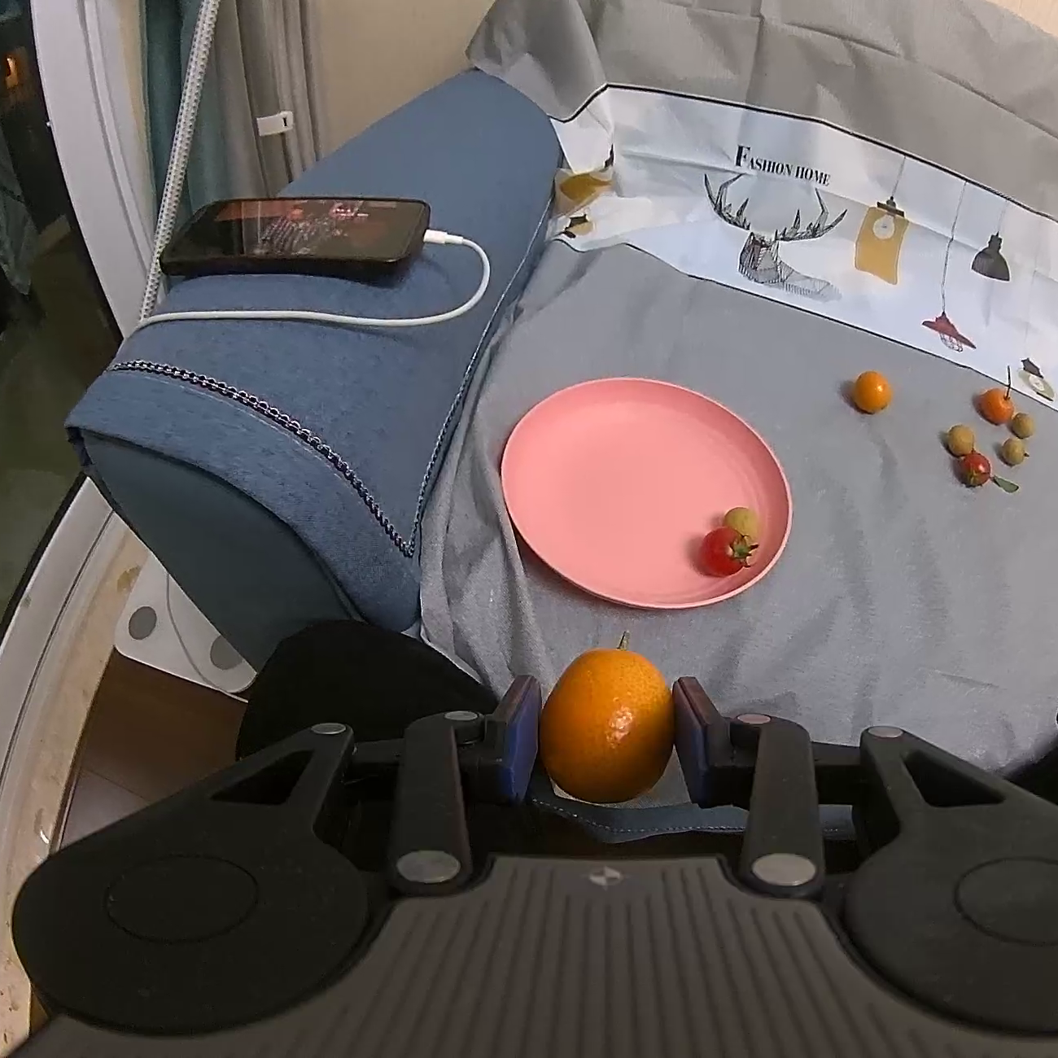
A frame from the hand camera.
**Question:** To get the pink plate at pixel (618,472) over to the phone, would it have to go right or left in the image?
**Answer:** left

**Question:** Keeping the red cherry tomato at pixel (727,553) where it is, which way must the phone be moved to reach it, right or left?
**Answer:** right

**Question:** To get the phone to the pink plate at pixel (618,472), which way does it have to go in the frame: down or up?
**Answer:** down

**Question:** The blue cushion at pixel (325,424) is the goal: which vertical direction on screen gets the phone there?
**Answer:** down

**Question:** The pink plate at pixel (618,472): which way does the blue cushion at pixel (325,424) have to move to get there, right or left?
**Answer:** right

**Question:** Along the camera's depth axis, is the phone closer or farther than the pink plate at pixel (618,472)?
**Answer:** closer

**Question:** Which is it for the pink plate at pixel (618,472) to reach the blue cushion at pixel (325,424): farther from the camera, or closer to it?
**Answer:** closer

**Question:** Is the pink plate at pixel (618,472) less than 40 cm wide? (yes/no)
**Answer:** yes

